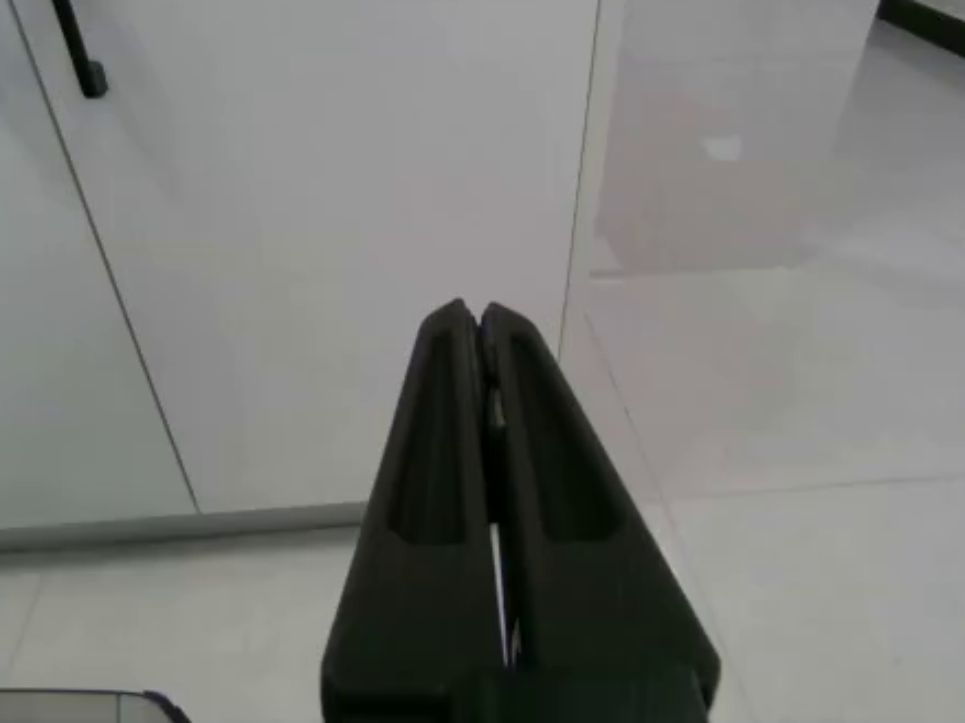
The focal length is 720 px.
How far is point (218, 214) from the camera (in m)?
0.564
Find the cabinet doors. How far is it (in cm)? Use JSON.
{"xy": [278, 214], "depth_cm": 56.7}
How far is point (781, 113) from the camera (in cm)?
113.3
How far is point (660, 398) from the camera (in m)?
1.015
